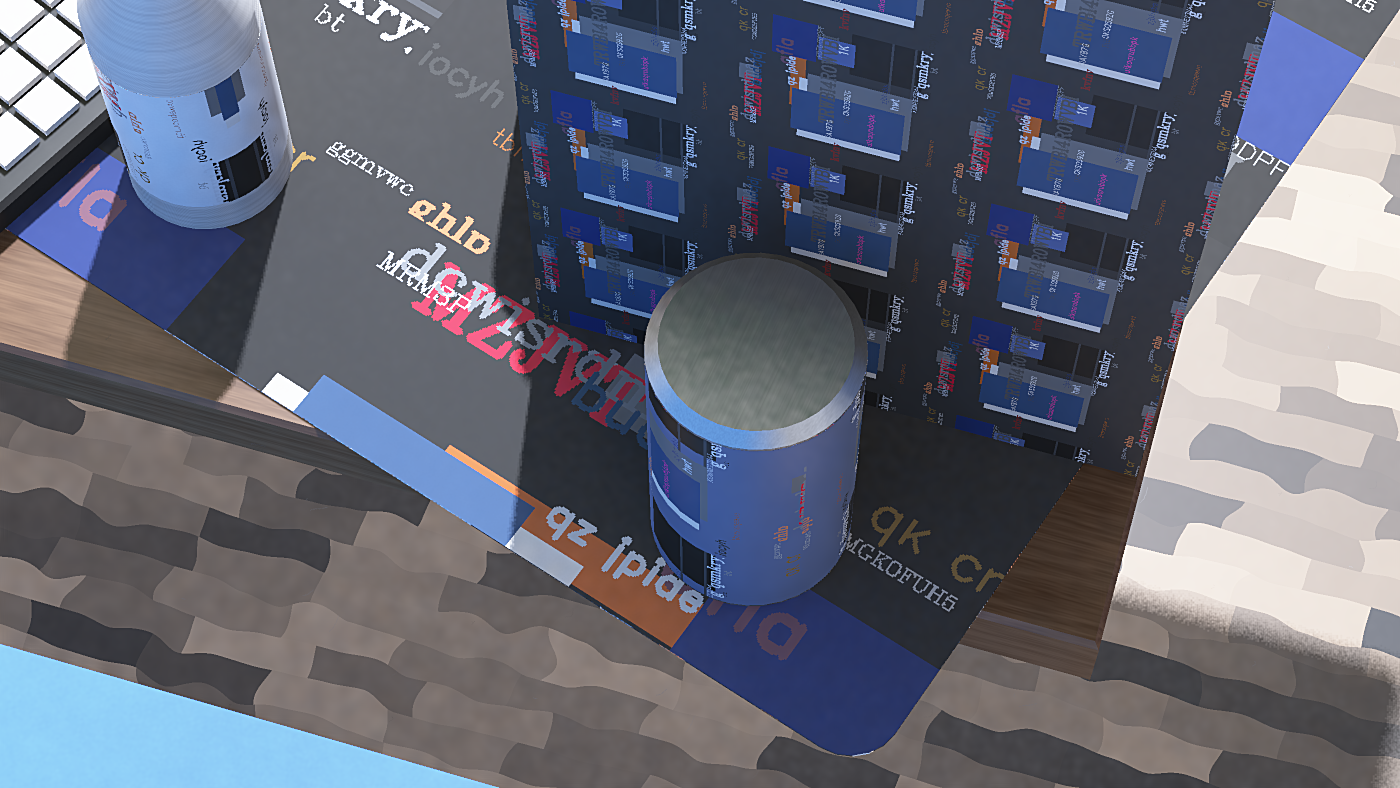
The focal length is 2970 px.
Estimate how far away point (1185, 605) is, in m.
1.73
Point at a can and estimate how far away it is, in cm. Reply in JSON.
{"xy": [753, 426], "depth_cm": 86.0}
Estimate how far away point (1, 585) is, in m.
1.74
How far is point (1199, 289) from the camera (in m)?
1.02
